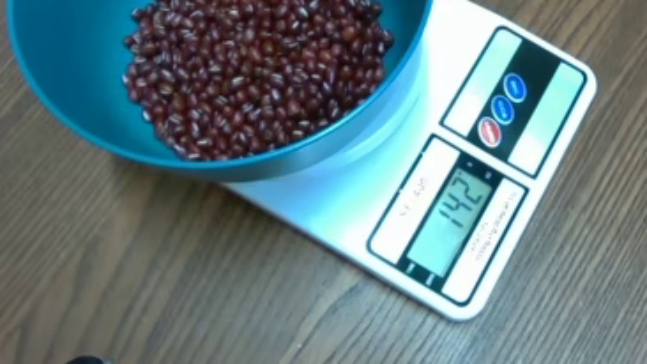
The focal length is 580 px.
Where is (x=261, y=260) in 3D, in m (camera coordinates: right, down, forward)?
(-0.031, 0.040, 0.296)

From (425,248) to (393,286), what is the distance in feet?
0.093

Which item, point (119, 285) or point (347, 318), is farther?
point (119, 285)

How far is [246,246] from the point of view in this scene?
0.984ft

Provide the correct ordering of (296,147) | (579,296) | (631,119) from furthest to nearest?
(631,119), (579,296), (296,147)

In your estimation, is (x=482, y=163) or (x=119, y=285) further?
(x=119, y=285)

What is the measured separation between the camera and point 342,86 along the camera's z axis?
26.2 centimetres

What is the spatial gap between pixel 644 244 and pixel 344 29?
18.3 centimetres

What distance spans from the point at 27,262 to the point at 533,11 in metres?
0.307

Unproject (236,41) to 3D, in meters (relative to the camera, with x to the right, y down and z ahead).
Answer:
(-0.039, -0.065, 0.273)

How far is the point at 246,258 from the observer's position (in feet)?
0.976

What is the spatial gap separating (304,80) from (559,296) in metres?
0.160

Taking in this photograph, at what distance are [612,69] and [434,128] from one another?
114 millimetres

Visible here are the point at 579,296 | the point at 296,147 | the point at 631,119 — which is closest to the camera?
the point at 296,147

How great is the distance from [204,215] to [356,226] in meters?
0.085

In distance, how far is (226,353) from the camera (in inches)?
11.15

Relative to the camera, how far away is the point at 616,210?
278 millimetres

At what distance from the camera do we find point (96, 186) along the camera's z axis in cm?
32.3

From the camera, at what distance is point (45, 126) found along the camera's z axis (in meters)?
0.339

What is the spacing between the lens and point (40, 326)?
30.1cm

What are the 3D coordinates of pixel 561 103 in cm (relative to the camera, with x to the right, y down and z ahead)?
(12.3, -4.1, 28.4)

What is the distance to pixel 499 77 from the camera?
28.9cm

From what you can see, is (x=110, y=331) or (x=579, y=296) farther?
(x=110, y=331)
